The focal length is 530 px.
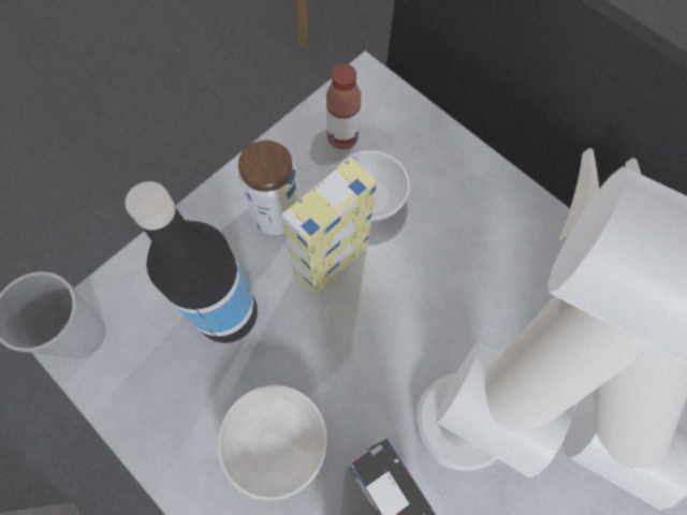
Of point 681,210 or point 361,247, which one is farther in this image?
point 361,247

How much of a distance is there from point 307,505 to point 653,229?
47.2cm

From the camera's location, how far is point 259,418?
0.605 m

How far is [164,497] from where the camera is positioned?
581 millimetres

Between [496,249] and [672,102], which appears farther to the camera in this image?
[496,249]

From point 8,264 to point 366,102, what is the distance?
123.0 cm

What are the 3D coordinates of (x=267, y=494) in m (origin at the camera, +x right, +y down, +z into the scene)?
(-0.079, 0.246, 0.552)

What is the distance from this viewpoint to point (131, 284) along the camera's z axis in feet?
2.191

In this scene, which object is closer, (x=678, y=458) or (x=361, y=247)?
(x=678, y=458)

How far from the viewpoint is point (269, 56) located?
1.765 metres

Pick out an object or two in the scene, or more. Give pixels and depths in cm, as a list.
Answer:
- bottle (342,107): 65.8 cm
- cup (45,317): 61.4 cm
- jar (268,184): 57.5 cm
- box (330,224): 51.8 cm

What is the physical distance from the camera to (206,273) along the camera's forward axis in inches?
18.08

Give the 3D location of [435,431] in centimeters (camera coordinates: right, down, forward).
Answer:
(9.9, 18.9, 57.6)

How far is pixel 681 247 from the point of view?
25.0 cm

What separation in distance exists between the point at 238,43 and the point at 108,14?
1.532 ft

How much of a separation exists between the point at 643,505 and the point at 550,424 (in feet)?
0.928

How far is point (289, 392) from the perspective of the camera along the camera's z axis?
1.914 feet

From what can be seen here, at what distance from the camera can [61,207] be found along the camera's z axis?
61.16 inches
